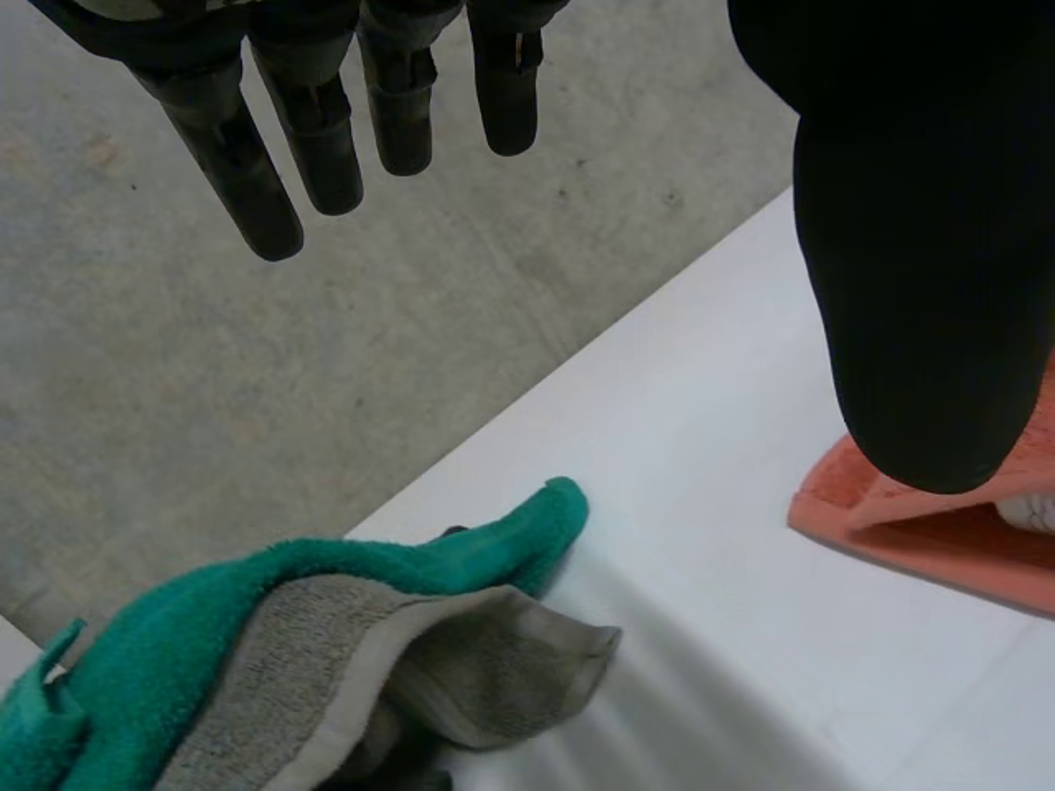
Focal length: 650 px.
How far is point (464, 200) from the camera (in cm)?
66.9
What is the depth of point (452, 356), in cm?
68.7
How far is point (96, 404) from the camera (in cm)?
58.2
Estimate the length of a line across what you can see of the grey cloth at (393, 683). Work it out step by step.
True size ≈ 15.3 cm
Edges: (218, 683), (597, 683)
Size in the image = 597 - 218 = 379 px
